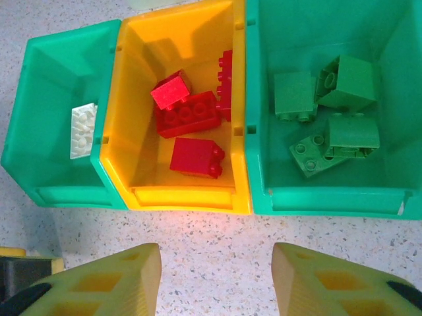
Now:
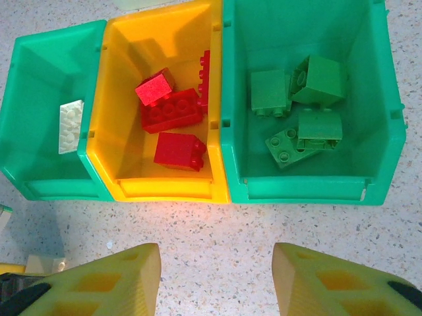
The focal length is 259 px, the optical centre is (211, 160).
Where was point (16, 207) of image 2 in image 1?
[27, 212]
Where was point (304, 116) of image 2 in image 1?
[335, 121]
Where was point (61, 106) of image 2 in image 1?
[73, 110]
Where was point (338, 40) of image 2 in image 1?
[368, 39]
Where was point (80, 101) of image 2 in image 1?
[92, 104]
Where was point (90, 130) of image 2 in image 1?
[104, 135]
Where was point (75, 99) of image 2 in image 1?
[87, 102]
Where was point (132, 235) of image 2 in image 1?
hidden
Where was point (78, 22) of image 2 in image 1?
[90, 22]
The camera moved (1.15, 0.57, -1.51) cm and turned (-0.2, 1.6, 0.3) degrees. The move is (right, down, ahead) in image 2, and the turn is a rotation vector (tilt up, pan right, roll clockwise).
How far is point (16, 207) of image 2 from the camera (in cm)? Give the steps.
Match in image 1: (27, 212)
Lens distortion: small
Corrected for the turn = (27, 212) rotated by (0.2, -1.6, -0.3) degrees = (16, 213)
Disparity in y = 213 - 207 = 6 px, too small to triangulate
Depth by eye ≈ 33.9 cm
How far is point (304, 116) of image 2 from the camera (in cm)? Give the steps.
Match in image 1: (335, 121)
Lens distortion: small
Corrected for the turn = (335, 121) rotated by (0.2, -1.6, -0.3) degrees = (326, 120)
Disparity in x = 326 - 304 = 22 px
Pixels from centre = 326 - 211 = 115 px
Depth = (focal length × move right - pixels from centre × move ahead) / disparity = (259 × 1.15 - 115 × (-1.51)) / 22 = (297.85 - (-173.65)) / 22 = 471.5 / 22 = 21.4 cm
